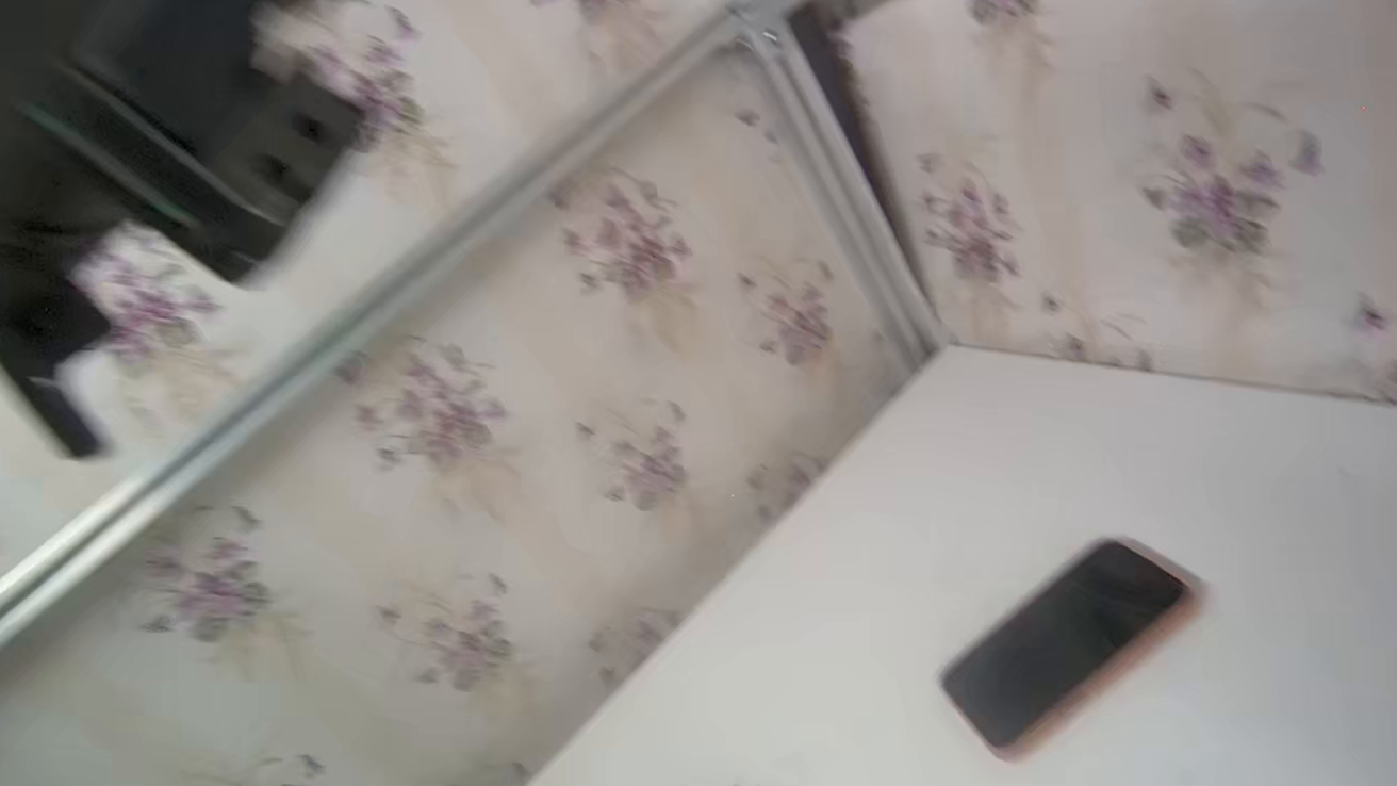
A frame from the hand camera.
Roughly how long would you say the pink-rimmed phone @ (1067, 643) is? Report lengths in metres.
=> Around 0.156 metres.
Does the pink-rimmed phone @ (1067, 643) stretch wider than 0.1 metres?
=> No.
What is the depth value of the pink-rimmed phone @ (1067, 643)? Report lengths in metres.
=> Around 0.445 metres.
